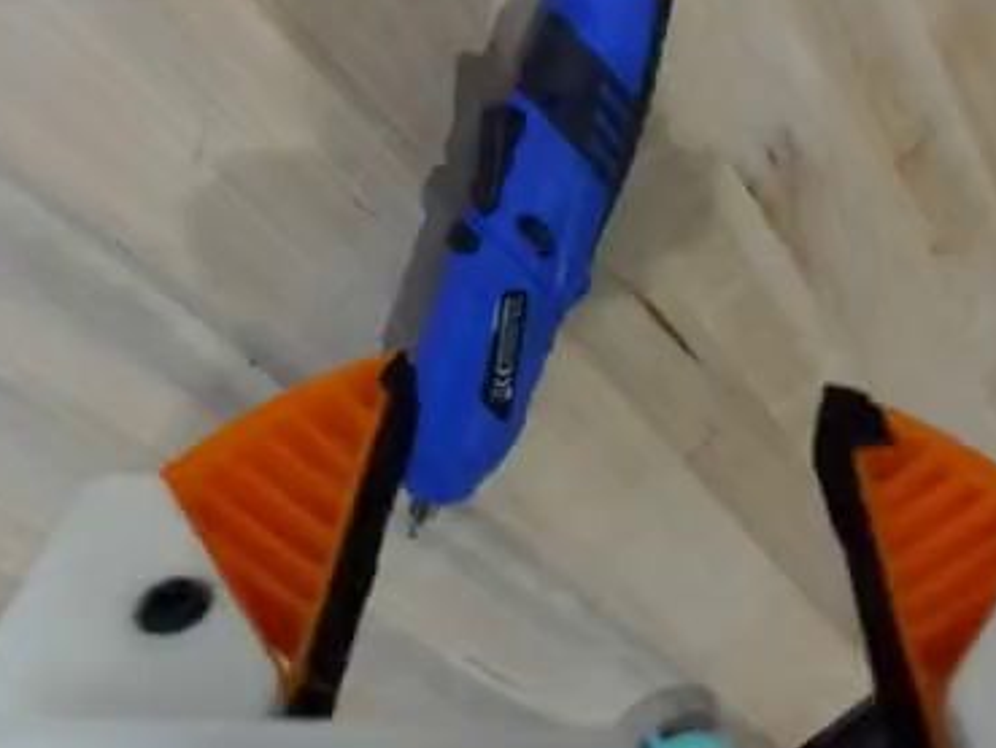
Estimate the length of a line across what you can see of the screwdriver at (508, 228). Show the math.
Physical size ≈ 4.6 cm
Edges: (462, 212), (592, 257)
Size in pixels = √((592 - 462)² + (257 - 212)²) = 138 px
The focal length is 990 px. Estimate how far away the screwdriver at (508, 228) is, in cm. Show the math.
Depth = focal length · physical size / size in pixels = 990 · 4.6 / 138 = 33.0 cm
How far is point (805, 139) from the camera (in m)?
0.38
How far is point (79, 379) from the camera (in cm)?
32.9
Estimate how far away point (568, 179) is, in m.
0.31
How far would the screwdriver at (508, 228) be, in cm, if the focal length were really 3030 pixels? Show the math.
Depth = focal length · physical size / size in pixels = 3030 · 4.6 / 138 = 101.0 cm
